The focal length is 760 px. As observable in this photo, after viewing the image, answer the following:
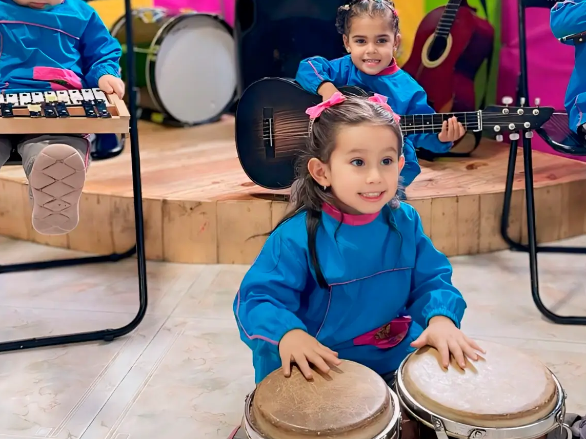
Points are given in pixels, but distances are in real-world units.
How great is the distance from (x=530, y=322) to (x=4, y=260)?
173 centimetres

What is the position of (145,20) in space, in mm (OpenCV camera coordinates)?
(-671, -914, 3513)

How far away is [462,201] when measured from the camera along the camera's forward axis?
2.62 metres

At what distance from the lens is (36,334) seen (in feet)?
7.07

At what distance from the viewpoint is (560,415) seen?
4.03ft

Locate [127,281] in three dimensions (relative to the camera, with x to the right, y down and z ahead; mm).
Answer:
(-522, 197, 2488)

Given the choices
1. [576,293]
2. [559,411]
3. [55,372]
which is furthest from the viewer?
[576,293]

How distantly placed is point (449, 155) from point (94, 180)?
4.66 feet

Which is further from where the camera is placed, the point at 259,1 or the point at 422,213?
the point at 259,1

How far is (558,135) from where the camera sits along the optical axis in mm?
2249

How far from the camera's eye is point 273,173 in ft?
8.51

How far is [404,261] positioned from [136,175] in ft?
3.12

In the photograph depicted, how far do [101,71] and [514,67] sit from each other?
73.7 inches

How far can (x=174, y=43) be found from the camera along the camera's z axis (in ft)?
11.4

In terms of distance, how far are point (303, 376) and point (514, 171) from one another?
1.65 m

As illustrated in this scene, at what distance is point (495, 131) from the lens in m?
2.19

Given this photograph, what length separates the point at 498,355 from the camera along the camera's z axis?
1.32 meters

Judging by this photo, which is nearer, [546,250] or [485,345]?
[485,345]

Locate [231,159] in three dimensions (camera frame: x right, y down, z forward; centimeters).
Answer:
(-25, -25, 312)

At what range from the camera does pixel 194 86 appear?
11.9 ft

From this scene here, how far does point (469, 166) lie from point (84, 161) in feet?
5.31

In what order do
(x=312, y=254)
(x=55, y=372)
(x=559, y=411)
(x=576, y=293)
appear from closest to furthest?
(x=559, y=411) < (x=312, y=254) < (x=55, y=372) < (x=576, y=293)

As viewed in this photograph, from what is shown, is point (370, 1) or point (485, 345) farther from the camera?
point (370, 1)
